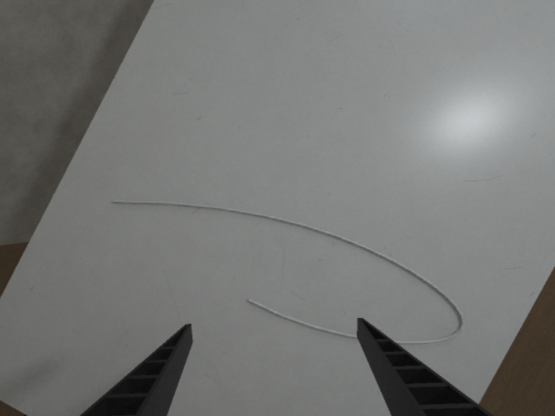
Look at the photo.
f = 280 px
In this picture, how far from the camera is the surface at <380, 50>?
296 millimetres.
hey which is further back, the surface at <548, 360> or the surface at <433, 14>
The surface at <548, 360>.
Measure the straight-line distance from the surface at <433, 14> to the surface at <64, 222>.
448 millimetres.
I'd like the distance from the camera to the surface at <17, 121>.
477 millimetres.
If I'm looking through this camera, how far away is the surface at <509, 298>?
295 millimetres.
